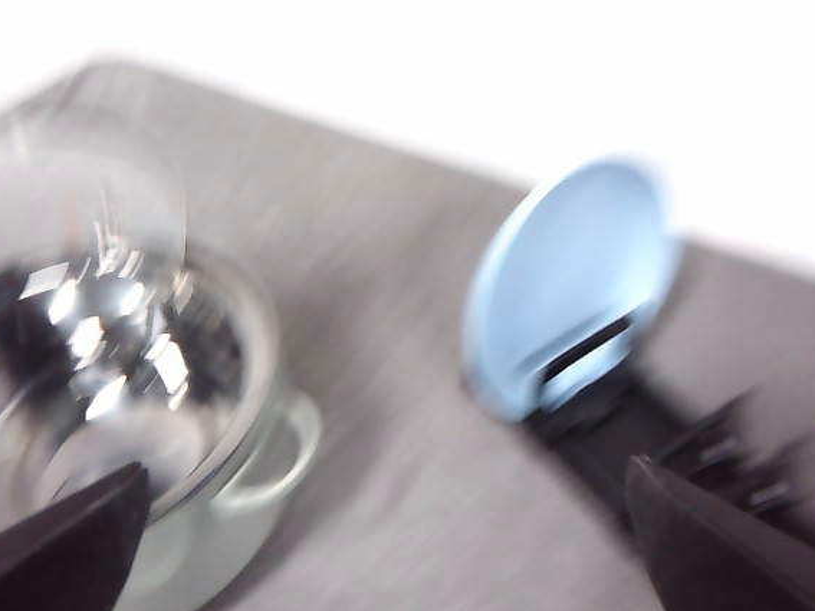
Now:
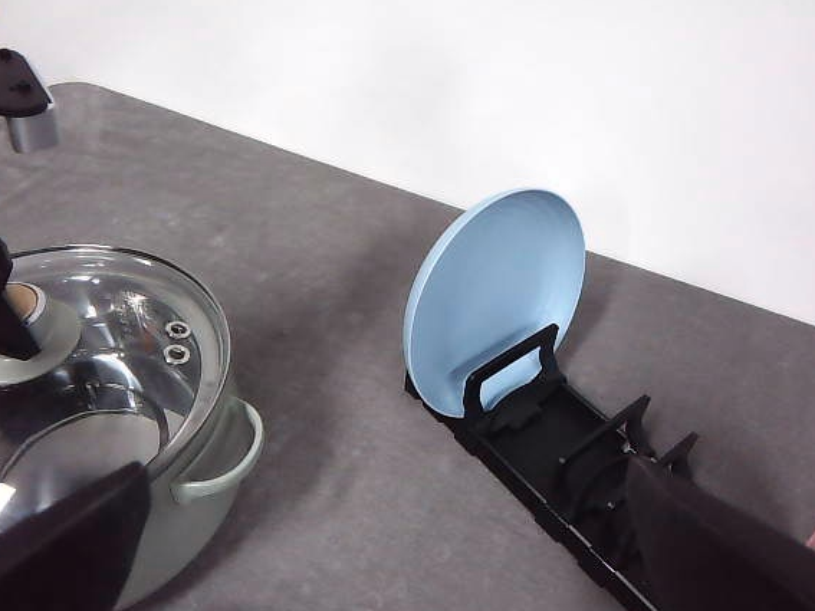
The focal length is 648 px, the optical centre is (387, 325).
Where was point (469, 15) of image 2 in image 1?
out of view
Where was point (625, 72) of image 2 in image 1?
[717, 25]
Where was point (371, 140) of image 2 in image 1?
[425, 109]
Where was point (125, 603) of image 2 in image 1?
on the gripper
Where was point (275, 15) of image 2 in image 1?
out of view
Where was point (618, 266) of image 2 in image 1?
[703, 242]
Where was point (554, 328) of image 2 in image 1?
[635, 314]
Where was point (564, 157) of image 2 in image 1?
[641, 123]
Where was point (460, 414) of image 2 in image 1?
[527, 414]
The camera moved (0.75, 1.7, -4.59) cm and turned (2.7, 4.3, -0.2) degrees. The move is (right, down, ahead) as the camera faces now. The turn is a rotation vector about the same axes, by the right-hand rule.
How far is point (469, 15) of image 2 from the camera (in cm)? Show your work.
In image 1: out of view, so can't triangulate
Depth: about 65.7 cm
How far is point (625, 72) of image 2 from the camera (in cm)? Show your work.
In image 1: (717, 25)
Lens distortion: small
Corrected for the turn = (717, 25) rotated by (-2.7, -4.3, 0.2) degrees = (653, 72)
Parallax in x = 653 - 625 = 28 px
Pixels from centre = 653 - 387 = 266 px
Depth = (focal length * move right - pixels from centre * move ahead) / parallax = (648 * 0.75 - 266 * (-4.59)) / 28 = (486 - (-1220.94)) / 28 = 1706.94 / 28 = 61.0 cm
